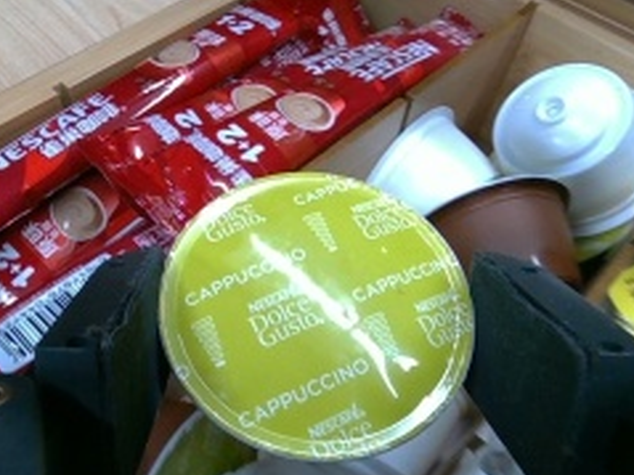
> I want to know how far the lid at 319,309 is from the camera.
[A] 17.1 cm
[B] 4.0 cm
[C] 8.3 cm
[C] 8.3 cm
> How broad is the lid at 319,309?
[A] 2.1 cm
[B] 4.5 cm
[B] 4.5 cm
